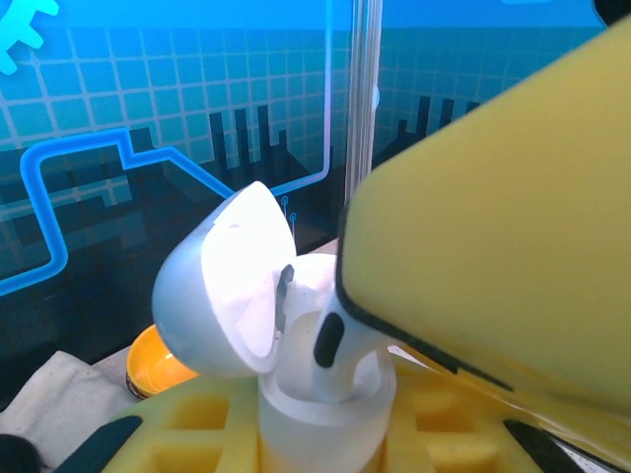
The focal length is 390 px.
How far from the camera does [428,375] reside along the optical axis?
0.240 ft

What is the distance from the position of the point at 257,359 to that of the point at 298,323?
1.3 centimetres

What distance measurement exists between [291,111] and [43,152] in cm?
36.2

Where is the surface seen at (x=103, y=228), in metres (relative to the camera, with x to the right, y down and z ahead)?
(-0.266, -0.010, 0.478)

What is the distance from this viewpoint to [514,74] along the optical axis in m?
0.558

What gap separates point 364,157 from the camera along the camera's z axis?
772 mm

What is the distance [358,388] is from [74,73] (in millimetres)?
476

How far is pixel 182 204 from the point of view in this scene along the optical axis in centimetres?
54.9

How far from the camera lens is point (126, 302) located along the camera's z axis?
20.95 inches

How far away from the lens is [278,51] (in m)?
0.584

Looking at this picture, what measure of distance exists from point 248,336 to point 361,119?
727 millimetres

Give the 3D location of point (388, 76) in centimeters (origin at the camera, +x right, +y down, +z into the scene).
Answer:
(13.4, -29.0, 69.5)

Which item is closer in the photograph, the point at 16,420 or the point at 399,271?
the point at 399,271

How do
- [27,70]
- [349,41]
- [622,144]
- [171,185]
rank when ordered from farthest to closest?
[349,41]
[171,185]
[27,70]
[622,144]

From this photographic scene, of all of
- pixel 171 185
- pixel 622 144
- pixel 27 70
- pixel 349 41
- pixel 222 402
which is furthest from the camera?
pixel 349 41

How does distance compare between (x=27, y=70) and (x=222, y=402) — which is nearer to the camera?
(x=222, y=402)

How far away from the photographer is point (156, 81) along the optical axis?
18.47 inches

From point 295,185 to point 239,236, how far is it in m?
0.640

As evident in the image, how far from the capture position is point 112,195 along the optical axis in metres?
0.473

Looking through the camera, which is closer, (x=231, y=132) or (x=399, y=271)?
(x=399, y=271)

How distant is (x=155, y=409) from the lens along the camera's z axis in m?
0.067

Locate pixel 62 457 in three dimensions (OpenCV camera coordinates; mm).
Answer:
(-254, 223, 382)

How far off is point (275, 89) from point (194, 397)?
1.947 feet
